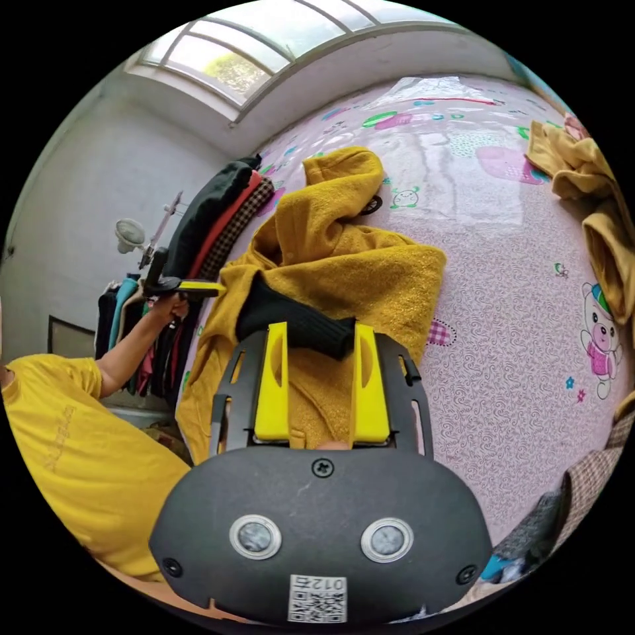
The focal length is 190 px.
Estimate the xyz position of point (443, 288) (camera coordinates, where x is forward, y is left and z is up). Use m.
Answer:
(0.205, -0.163, 0.044)

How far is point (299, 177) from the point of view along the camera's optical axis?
539mm

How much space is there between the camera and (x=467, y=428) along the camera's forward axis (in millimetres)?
144

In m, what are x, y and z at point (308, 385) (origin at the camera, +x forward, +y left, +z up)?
(0.251, 0.013, -0.089)

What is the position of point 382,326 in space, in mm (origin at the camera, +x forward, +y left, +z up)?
(198, -72, -5)

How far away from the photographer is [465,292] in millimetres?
186

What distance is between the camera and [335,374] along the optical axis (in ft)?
0.762

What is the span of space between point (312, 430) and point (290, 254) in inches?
11.52

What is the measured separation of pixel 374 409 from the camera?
0.067m

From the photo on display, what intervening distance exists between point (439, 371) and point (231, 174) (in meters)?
0.793

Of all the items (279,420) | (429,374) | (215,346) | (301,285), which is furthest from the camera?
(215,346)

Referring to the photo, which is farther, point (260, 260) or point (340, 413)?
point (260, 260)

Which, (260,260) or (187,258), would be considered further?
(187,258)

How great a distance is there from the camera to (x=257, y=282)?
0.336 m

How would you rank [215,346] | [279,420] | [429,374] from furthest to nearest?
[215,346]
[429,374]
[279,420]

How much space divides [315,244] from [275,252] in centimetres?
18.4

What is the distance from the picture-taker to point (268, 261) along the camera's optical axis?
0.376m

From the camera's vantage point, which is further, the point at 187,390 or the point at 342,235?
the point at 187,390

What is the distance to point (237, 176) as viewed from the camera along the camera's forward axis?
1.549 ft

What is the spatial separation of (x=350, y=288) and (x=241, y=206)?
619 millimetres

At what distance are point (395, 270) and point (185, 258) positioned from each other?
703 millimetres

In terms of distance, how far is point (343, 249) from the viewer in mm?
255

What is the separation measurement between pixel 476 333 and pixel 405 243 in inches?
5.83
